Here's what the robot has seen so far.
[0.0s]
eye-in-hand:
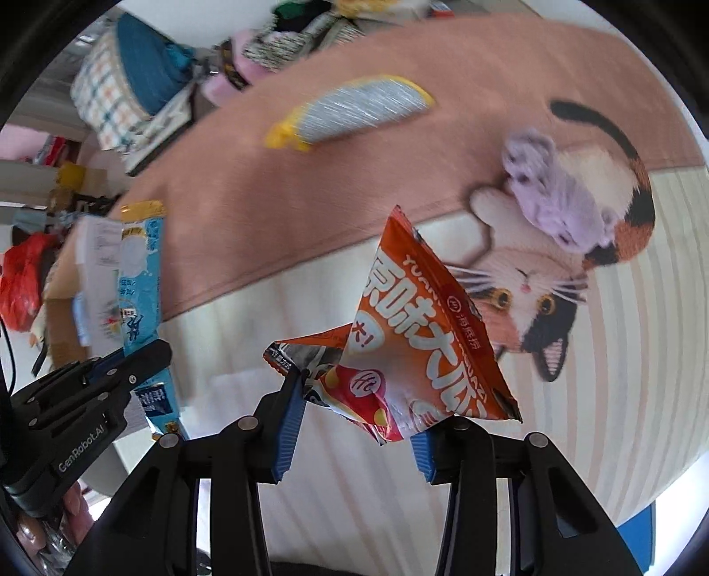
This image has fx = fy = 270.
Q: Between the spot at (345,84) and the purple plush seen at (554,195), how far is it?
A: 0.218 m
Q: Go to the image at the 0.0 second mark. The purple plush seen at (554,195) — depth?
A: 0.143 m
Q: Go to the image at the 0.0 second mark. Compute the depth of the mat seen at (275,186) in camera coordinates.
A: 0.233 m
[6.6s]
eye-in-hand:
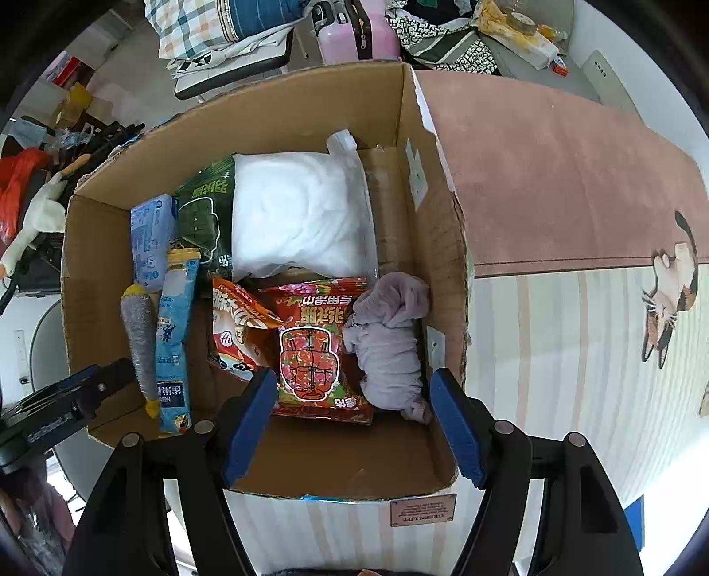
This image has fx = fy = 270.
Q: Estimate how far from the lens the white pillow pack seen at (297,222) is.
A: 0.172 m
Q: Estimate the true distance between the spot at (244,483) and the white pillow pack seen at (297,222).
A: 0.172 m
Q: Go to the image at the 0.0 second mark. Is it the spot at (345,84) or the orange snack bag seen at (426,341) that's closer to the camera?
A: the orange snack bag seen at (426,341)
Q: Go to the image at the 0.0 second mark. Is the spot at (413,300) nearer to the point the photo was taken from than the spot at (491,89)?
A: yes
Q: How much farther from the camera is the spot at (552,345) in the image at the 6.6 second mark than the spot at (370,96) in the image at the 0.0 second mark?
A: 0.038 m
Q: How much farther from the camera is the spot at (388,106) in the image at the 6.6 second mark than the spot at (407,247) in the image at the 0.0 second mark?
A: 0.084 m
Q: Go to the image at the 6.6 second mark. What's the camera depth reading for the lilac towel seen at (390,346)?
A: 0.179 m
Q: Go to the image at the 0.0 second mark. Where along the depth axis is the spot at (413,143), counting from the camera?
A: 0.199 m
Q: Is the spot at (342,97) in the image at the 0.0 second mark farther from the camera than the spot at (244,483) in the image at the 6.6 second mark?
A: yes
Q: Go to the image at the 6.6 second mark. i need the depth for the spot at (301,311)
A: 0.197 m
